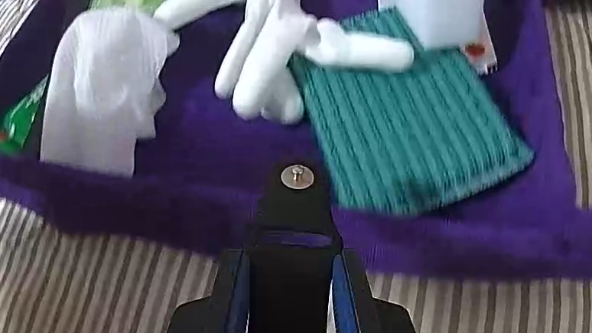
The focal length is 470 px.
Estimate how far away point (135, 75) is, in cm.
24.0
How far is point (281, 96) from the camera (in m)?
0.23
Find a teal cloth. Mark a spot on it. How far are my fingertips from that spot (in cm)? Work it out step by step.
Where the fingertips would meet: pixel (295, 274), depth ≈ 12.9 cm
Teal cloth: pixel (419, 139), depth ≈ 20.6 cm
Ahead = object depth − fingertip depth = 20.6 − 12.9 = 7.7 cm
Right of the fingertips ≈ 5.6 cm
Down from the fingertips ≈ -3.9 cm
Total distance = √(ahead² + right² + down²) = √(7.7² + 5.6² + (-3.9)²) = 10.3 cm
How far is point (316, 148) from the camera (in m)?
0.23
